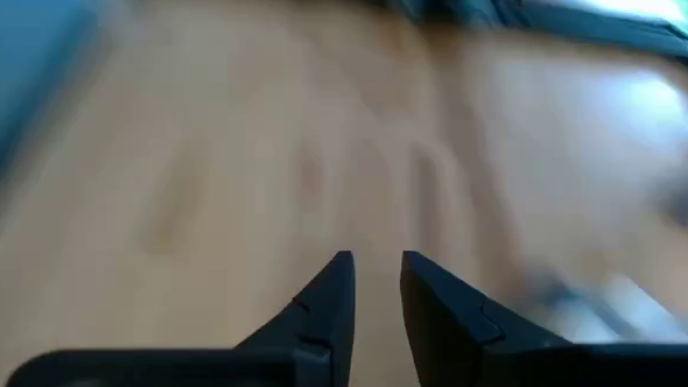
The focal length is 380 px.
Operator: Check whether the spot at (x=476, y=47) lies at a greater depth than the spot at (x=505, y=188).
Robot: yes
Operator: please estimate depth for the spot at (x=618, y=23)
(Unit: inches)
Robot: 20.3
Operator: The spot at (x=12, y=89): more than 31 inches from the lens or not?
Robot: no
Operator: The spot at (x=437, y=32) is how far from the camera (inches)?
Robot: 18.2
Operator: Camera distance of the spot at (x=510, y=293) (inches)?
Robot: 11.7
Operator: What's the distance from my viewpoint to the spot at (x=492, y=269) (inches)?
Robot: 12.0
